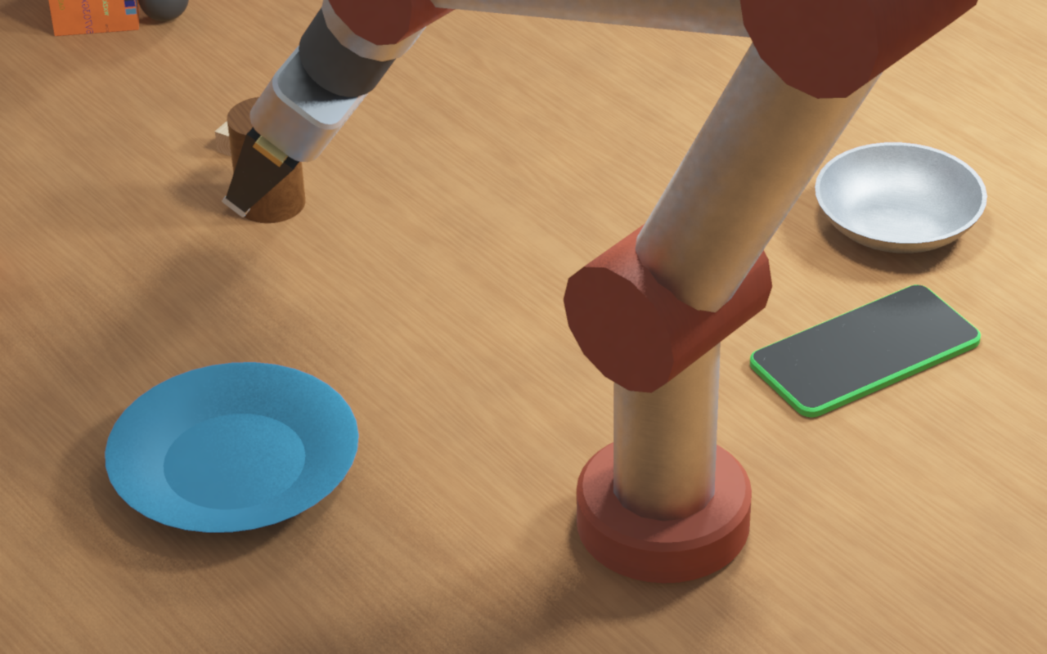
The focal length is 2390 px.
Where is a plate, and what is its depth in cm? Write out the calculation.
Position in the image: (231, 447)
Opposite edges: (106, 463), (357, 430)
Apparent size = √((357 − 106)² + (463 − 430)²) = 253 px
True size ≈ 16.4 cm
Depth = focal length × true size / apparent size = 2390 × 16.4 / 253 = 154.9 cm
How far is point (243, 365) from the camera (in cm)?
161.9
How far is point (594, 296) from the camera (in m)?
1.371
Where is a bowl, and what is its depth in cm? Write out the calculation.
Position in the image: (900, 196)
Opposite edges: (817, 198), (986, 198)
Apparent size = 986 − 817 = 169 px
True size ≈ 12.1 cm
Depth = focal length × true size / apparent size = 2390 × 12.1 / 169 = 171.1 cm
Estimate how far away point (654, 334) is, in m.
1.350
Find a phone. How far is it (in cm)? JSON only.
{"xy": [864, 350], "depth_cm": 163.3}
